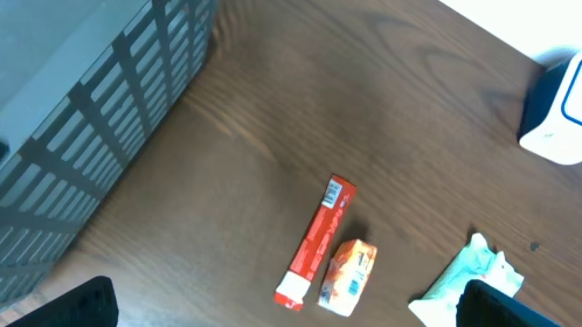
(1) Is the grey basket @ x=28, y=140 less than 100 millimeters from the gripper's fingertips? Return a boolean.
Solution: False
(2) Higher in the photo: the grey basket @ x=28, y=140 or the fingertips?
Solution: The grey basket @ x=28, y=140
